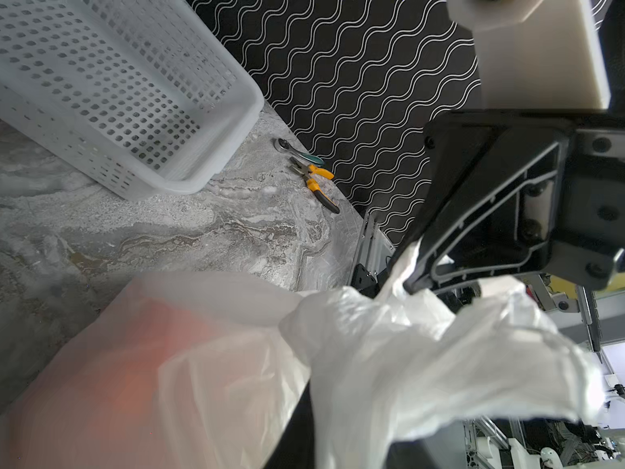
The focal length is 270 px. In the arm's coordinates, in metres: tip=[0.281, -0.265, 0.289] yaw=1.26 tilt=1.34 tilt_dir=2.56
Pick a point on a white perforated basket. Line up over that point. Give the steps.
White perforated basket: pixel (118, 105)
Going straight down, the gripper lands at: (109, 448)
Error right in the picture ≈ -0.161 m (measured parallel to the ground, though from here the point appears right of the landing spot)
Error up in the picture ≈ 0.317 m
Picture right, in the arm's axes = (cos(yaw), sin(yaw)) = (cos(1.26), sin(1.26)) = (0.306, 0.952)
Picture up, in the arm's axes = (-sin(yaw), cos(yaw)) = (-0.952, 0.306)
Move = error right × picture right + error up × picture up = -0.161 × (0.306, 0.952) + 0.317 × (-0.952, 0.306) = (-0.351, -0.056) m
New position = tip + move = (0.281, -0.265) + (-0.351, -0.056) = (-0.070, -0.321) m
Distance to move = √((-0.351)² + (-0.056)²) = 0.355 m
Lined up before the move (within 0.02 m)? 0.355 ≥ 0.02, so no
